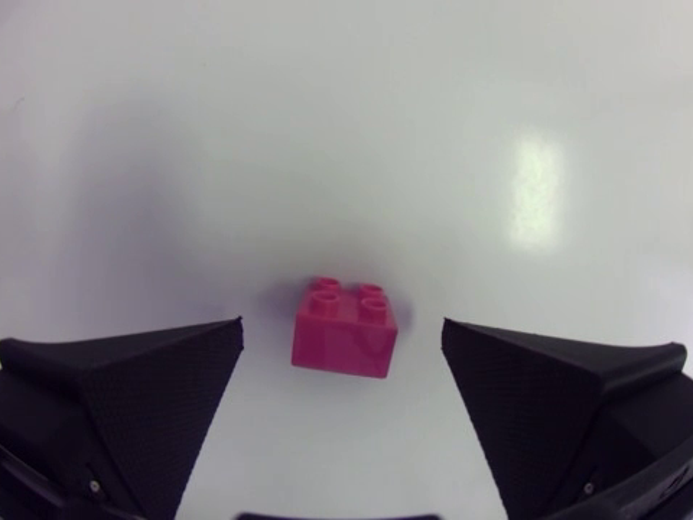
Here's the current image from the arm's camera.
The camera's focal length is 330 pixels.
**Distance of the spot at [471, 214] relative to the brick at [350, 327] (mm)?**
68 mm

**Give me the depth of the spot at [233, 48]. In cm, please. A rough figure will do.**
11 cm

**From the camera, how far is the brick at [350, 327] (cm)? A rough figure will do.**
9 cm

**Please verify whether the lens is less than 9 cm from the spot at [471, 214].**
No

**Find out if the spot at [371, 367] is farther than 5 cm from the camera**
Yes

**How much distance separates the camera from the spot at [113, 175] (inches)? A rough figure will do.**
5 in

